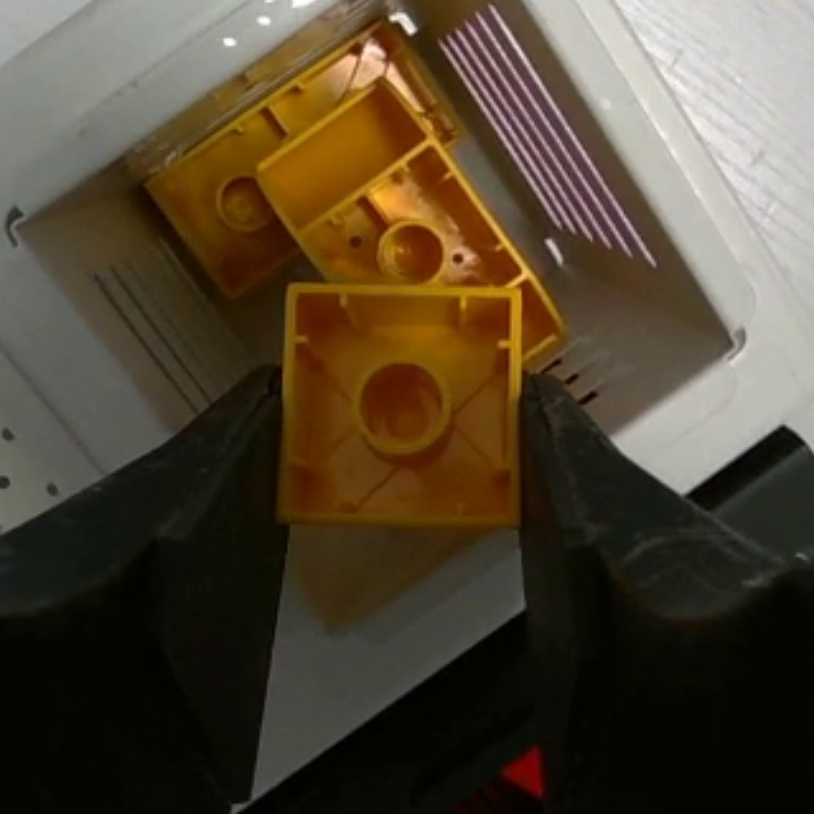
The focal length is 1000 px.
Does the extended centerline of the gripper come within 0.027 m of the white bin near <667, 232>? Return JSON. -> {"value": false}
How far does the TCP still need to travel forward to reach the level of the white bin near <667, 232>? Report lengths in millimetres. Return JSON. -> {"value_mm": 15}
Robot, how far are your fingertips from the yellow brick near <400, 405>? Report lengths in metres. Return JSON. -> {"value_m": 0.006}
